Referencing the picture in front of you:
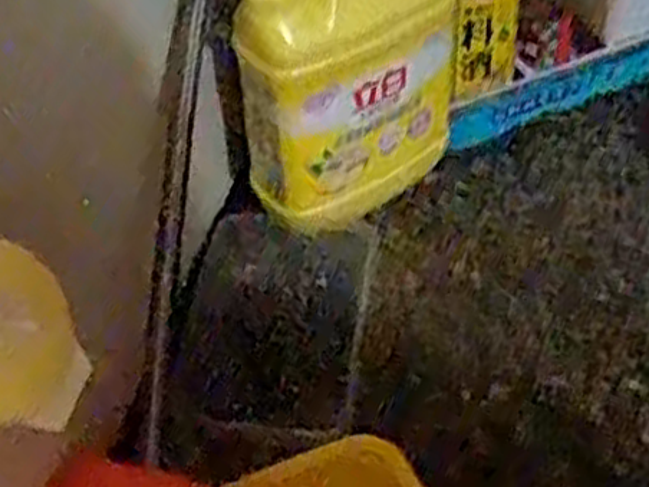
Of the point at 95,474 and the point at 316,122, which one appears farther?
the point at 316,122

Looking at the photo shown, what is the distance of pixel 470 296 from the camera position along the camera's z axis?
2.363 feet

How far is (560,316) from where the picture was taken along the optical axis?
0.717 m

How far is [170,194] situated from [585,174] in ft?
1.167

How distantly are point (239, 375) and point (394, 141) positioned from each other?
0.200m

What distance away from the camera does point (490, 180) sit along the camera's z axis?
811mm

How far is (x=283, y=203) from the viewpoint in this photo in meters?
0.716

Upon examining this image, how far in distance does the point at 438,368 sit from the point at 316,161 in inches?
6.29

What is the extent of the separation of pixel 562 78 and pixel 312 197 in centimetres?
25.2

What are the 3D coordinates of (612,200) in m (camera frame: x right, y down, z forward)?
(0.215, -0.032, 0.789)

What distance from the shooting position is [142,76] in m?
0.568

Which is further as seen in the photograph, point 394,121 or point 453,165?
point 453,165

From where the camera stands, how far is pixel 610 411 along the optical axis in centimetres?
64.0

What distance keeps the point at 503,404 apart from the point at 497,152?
0.223 m

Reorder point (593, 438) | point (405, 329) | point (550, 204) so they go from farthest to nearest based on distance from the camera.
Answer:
1. point (550, 204)
2. point (405, 329)
3. point (593, 438)

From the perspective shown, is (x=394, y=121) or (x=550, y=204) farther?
(x=550, y=204)

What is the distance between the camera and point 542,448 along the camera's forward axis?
26.07 inches

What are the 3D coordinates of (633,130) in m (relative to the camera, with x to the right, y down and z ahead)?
(0.258, -0.095, 0.878)

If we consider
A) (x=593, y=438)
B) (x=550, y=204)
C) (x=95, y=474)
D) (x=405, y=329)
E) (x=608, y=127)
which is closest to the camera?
(x=95, y=474)

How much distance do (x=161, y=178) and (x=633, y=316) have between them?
32.6cm

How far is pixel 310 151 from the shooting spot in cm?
68.9

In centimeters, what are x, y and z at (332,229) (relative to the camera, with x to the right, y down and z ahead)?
(0.5, -1.0, 72.7)

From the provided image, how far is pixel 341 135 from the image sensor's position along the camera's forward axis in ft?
2.279
